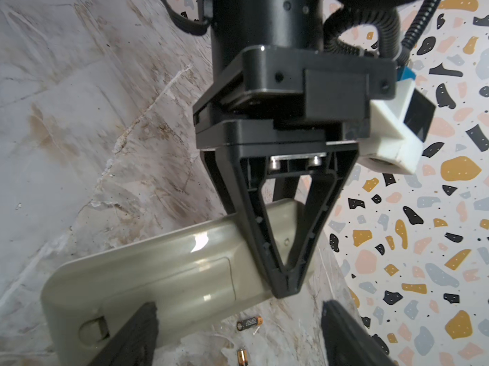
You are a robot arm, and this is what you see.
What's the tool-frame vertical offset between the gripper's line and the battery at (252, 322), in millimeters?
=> down by 207
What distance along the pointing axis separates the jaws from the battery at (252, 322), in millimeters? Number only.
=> 135
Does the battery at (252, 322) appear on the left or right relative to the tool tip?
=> right
